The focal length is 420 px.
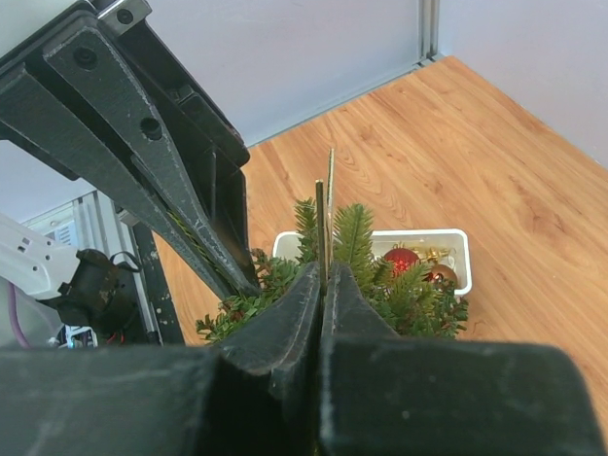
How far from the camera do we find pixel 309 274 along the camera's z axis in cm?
12.9

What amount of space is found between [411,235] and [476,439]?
1.853ft

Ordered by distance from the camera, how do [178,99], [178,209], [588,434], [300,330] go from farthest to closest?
[178,99], [178,209], [300,330], [588,434]

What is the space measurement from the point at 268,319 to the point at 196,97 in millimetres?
146

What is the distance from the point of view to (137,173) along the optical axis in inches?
7.00

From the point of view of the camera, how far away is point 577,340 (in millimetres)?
499

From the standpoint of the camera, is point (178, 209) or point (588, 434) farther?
point (178, 209)

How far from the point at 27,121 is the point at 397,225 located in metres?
0.558

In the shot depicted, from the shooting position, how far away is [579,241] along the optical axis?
0.573m

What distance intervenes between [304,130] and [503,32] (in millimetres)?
406

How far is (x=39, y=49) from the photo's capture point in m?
0.161

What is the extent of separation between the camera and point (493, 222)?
0.623 meters

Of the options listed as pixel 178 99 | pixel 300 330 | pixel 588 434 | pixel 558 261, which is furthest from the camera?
pixel 558 261

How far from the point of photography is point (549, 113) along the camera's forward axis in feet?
2.274

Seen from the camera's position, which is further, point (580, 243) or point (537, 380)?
point (580, 243)

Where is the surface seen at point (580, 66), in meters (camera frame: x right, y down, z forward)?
(0.417, -0.244, 0.590)

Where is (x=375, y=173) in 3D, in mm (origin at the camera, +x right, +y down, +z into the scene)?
(127, -96, 731)

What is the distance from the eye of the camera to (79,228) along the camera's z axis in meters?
0.809

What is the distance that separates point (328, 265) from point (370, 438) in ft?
0.358

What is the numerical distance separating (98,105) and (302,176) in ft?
1.984

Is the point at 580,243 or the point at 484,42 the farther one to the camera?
the point at 484,42

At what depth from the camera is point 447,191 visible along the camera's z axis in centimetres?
67.6

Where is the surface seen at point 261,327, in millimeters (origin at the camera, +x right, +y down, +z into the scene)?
(-9, 21, 90)
